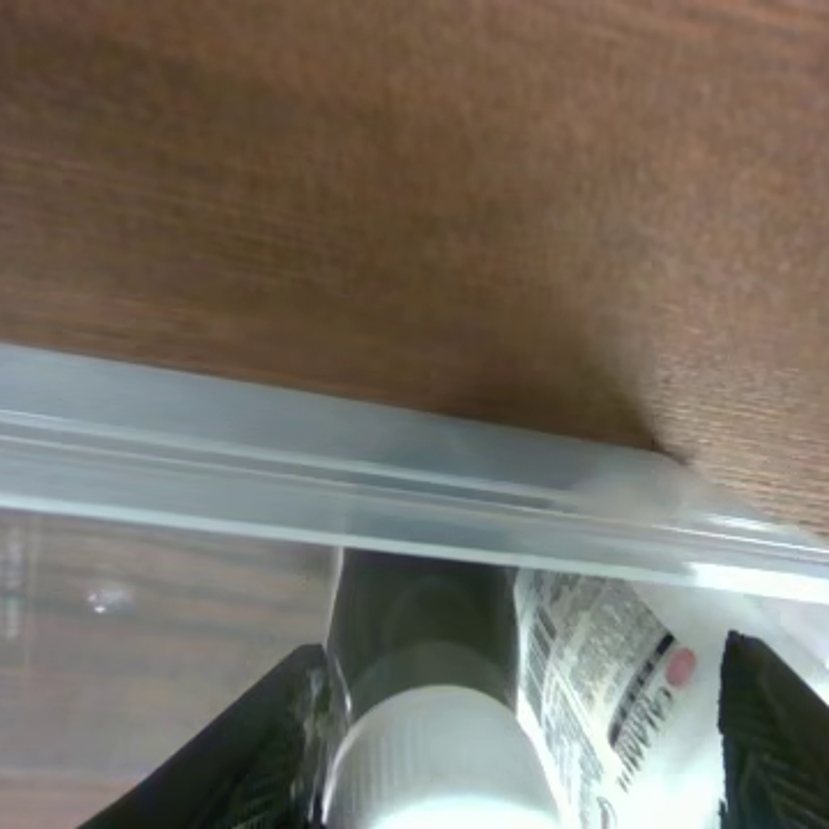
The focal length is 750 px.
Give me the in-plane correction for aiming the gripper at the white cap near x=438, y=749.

0.7 centimeters to the left and 0.3 centimeters down in the gripper's own frame.

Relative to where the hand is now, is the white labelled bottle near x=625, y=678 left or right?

right

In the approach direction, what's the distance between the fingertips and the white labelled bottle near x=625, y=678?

That'd be 3.1 centimeters.

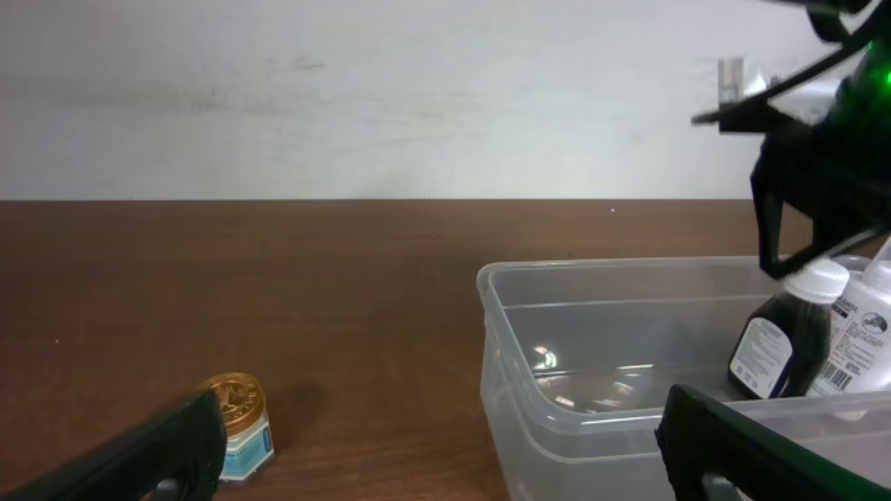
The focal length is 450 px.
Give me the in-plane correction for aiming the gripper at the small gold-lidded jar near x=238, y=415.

11.1 centimeters to the left and 11.3 centimeters down in the gripper's own frame.

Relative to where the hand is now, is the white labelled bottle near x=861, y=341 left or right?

right

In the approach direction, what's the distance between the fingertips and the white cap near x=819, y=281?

That'd be 17.8 centimeters.

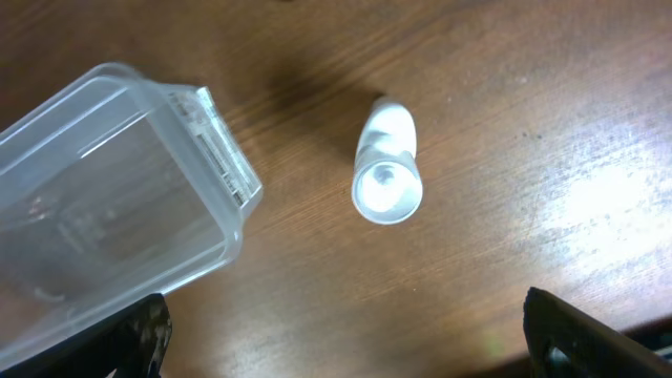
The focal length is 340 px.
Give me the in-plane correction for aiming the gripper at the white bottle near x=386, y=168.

2.2 centimeters to the right and 1.9 centimeters up in the gripper's own frame.

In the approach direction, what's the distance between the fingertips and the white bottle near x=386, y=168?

That'd be 6.3 centimeters.

